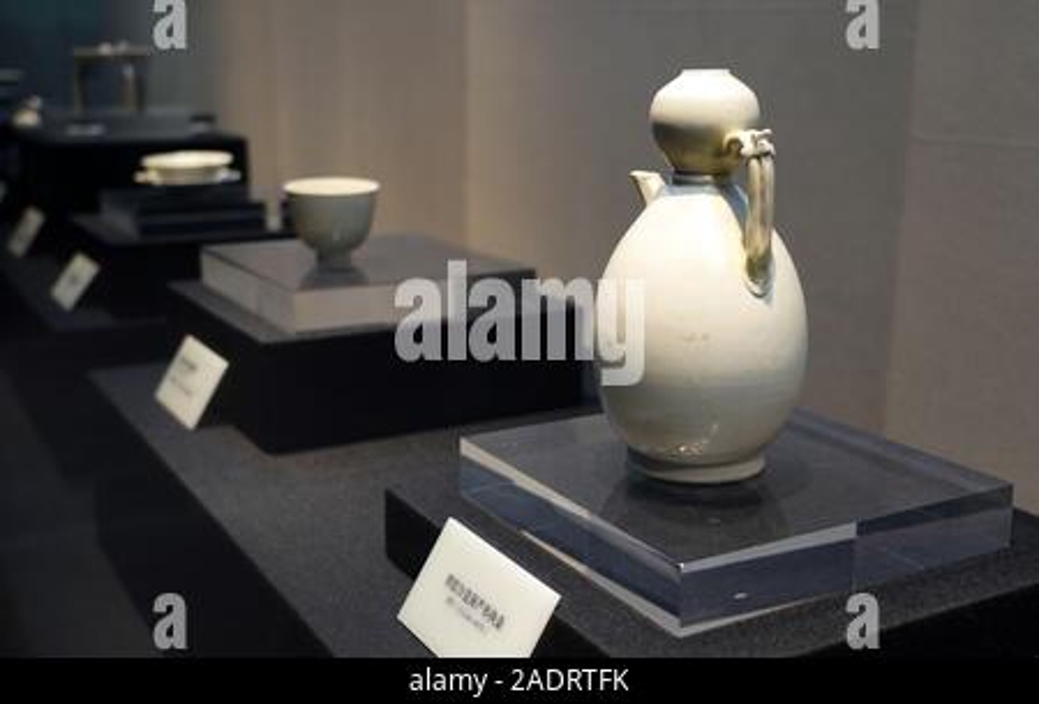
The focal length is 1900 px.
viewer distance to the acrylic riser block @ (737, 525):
42.7 inches
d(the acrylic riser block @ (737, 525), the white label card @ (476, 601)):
6.4 inches
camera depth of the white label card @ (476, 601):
44.2 inches
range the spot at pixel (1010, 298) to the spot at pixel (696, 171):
11.1 inches
